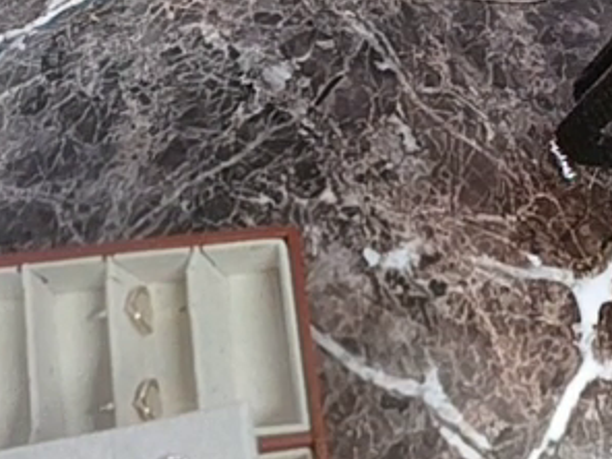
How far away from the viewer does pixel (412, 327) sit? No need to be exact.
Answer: 8 in.
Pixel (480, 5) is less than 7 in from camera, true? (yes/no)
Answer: No.
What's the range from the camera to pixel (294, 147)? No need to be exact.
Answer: 9 in.
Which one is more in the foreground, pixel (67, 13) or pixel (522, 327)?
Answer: Pixel (522, 327).
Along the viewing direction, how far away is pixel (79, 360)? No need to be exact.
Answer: 8 in.
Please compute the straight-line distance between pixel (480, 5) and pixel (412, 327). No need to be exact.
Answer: 6 in.
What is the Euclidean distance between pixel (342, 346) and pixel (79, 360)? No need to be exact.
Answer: 3 in.
